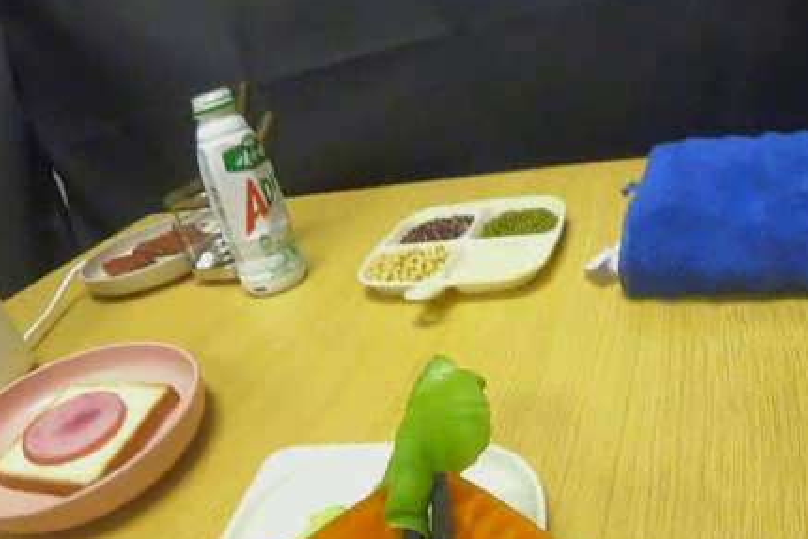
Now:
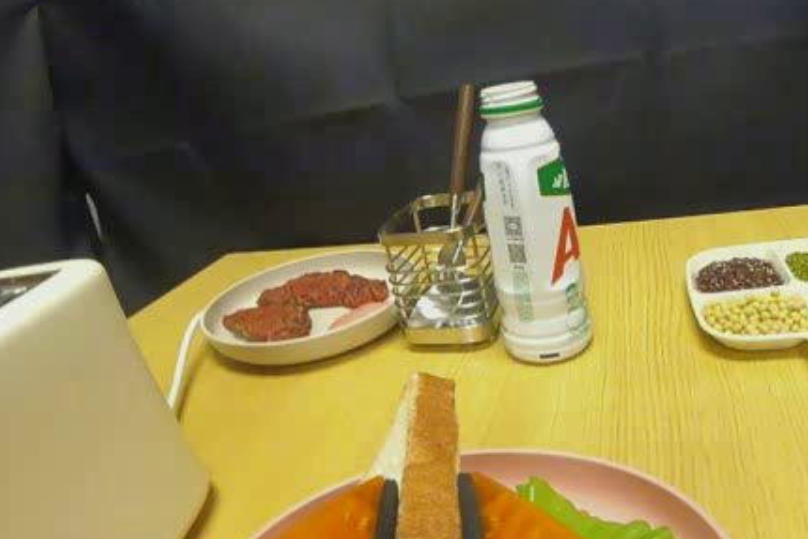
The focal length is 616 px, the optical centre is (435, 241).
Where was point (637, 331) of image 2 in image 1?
[340, 273]
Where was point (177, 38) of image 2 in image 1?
[98, 43]
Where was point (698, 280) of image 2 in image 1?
[404, 234]
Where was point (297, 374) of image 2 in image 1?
[126, 302]
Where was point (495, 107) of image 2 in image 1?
[195, 112]
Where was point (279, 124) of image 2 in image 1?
[174, 110]
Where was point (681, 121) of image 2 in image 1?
[488, 89]
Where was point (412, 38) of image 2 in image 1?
[262, 33]
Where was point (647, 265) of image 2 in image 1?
[399, 221]
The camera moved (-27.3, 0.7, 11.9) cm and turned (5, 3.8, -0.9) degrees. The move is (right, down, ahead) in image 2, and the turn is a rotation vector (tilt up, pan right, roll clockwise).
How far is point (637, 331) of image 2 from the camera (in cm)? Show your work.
Same point in image 1: (340, 273)
Lens distortion: too large to triangulate
Depth by eye ≈ 42.5 cm
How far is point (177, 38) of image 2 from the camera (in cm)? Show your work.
Same point in image 1: (98, 43)
Lens distortion: too large to triangulate
Depth by eye ≈ 77.9 cm
